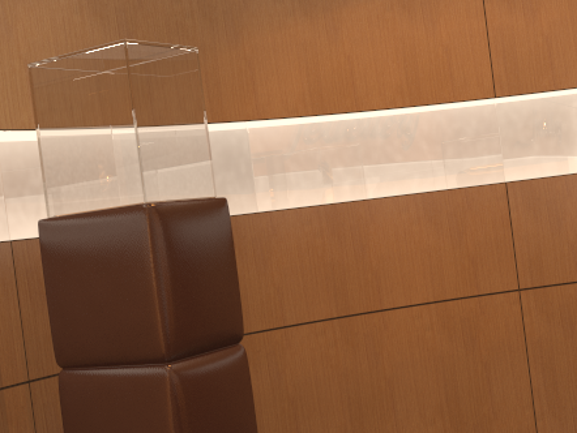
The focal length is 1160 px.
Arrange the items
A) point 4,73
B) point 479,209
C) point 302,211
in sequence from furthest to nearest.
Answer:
point 479,209
point 302,211
point 4,73

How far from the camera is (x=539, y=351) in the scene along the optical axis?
562 cm

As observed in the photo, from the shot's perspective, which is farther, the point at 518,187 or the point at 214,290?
the point at 518,187

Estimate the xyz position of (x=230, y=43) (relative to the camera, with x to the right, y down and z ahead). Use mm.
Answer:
(-255, -751, 5055)

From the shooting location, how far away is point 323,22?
5324 millimetres

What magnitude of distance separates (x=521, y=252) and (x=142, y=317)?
2646mm

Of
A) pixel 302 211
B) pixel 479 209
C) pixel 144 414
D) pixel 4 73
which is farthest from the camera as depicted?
pixel 479 209

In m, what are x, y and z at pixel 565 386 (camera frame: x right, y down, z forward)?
(1.32, 0.81, 5.64)

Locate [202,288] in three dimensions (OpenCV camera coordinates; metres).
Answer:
(-0.27, 0.23, 3.61)

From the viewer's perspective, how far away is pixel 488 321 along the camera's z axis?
5559mm

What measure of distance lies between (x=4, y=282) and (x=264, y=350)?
4.51 feet

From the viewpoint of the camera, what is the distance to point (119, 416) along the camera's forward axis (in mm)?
3526

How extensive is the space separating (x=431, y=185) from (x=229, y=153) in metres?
1.05

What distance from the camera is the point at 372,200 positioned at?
5.38 metres

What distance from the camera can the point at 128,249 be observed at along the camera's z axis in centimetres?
348

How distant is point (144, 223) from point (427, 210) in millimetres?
2305

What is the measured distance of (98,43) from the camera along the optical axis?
4.59 metres

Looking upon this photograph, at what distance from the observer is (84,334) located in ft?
11.7

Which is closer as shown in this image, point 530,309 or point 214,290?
point 214,290

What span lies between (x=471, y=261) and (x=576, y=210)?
0.57m

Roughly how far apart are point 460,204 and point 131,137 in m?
2.42

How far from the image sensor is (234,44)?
5.07 meters

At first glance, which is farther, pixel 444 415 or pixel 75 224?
pixel 444 415
